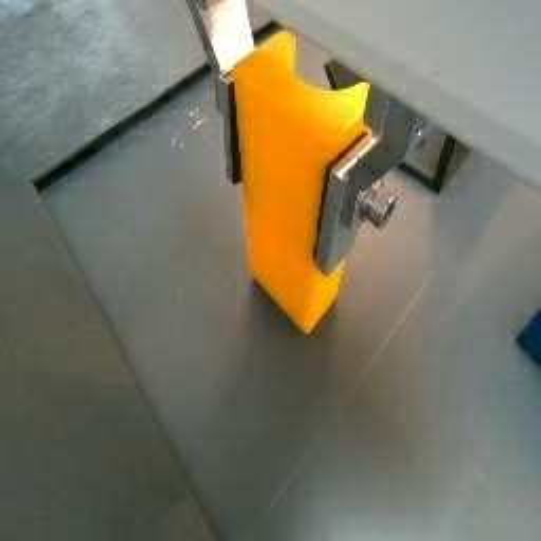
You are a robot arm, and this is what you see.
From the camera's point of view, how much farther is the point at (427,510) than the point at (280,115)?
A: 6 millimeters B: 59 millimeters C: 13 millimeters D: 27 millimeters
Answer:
D
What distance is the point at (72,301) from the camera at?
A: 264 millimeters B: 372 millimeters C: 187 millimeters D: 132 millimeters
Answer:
C
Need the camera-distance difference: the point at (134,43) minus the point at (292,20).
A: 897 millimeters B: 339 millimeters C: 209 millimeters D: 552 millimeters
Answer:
C
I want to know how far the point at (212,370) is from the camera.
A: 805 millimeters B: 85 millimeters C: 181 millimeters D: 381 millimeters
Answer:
C
